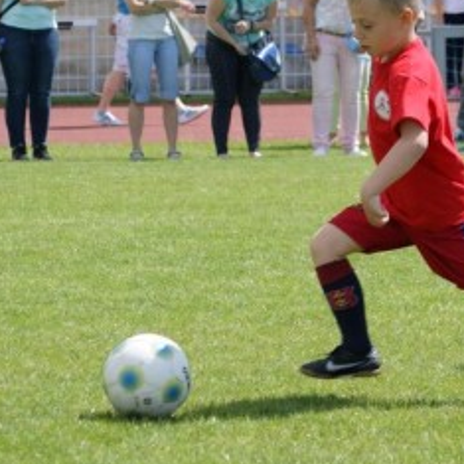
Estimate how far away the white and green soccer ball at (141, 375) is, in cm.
614.5
